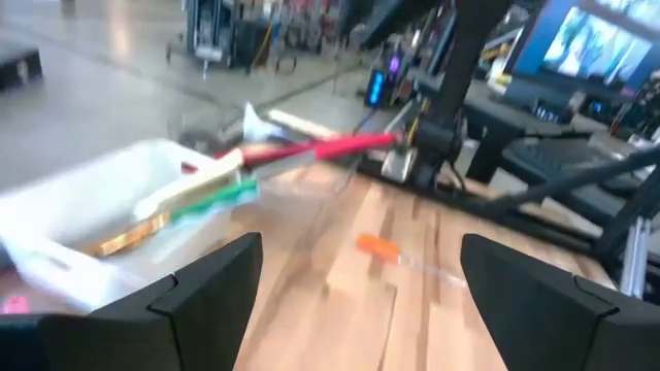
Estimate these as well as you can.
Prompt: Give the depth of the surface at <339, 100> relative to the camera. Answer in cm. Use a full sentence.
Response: From the lens, the surface at <339, 100> is about 429 centimetres away.

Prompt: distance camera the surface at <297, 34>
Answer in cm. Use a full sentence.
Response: By my estimate, the surface at <297, 34> is 530 centimetres from the camera.

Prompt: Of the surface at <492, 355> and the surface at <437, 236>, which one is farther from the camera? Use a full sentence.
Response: Of the surface at <437, 236> and the surface at <492, 355>, the one farther from the camera is the surface at <437, 236>.

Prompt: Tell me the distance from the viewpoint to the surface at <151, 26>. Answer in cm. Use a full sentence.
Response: The estimated depth of the surface at <151, 26> from the camera is 490 centimetres.

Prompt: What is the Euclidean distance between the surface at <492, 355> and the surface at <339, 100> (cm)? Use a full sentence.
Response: The 3D distance between the surface at <492, 355> and the surface at <339, 100> comes to 414 centimetres.

